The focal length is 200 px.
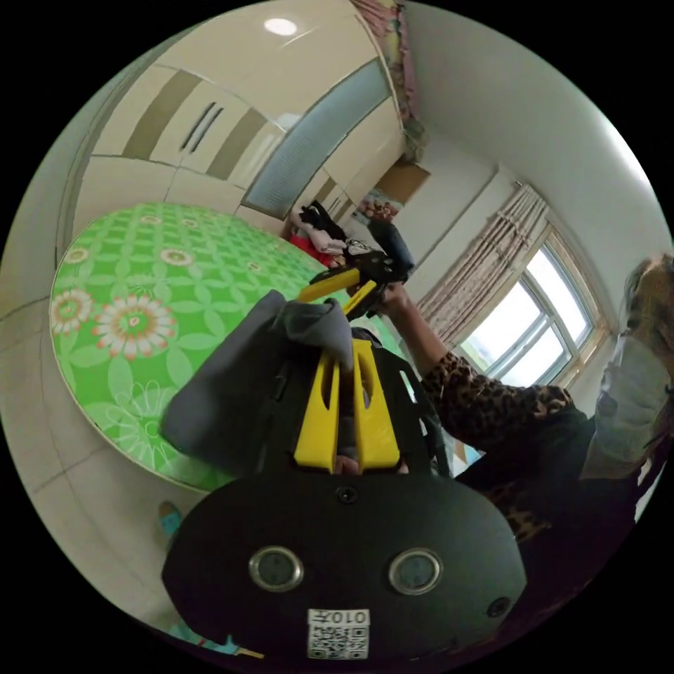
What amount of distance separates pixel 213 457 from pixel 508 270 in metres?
2.768

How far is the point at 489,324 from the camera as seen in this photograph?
7.706 feet

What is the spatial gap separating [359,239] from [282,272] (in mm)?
2203

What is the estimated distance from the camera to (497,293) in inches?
75.09

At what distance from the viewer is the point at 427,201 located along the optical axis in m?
2.008

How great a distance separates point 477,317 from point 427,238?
3.832ft

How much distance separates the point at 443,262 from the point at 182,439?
2631mm

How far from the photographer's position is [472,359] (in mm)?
2529

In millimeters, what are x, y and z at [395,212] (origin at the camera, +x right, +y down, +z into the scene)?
(744, -1746, 2202)

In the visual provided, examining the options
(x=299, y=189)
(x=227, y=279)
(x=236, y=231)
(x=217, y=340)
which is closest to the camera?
(x=217, y=340)

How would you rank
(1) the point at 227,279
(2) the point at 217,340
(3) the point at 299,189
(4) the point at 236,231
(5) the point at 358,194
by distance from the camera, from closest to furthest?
(2) the point at 217,340 → (1) the point at 227,279 → (4) the point at 236,231 → (3) the point at 299,189 → (5) the point at 358,194

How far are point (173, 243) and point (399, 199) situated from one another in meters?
2.709

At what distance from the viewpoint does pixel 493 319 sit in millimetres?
2311

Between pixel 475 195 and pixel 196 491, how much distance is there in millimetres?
3225

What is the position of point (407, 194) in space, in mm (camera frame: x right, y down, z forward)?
(900, -1984, 2060)

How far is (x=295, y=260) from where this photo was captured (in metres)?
0.877

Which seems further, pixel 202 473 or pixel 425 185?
pixel 425 185

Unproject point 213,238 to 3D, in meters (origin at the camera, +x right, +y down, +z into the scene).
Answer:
(-0.417, -0.352, 0.520)

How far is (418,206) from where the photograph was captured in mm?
2073

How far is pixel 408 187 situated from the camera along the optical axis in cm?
201.8

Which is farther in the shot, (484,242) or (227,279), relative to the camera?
(484,242)

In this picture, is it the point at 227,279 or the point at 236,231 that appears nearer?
the point at 227,279

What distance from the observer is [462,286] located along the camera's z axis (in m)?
1.857
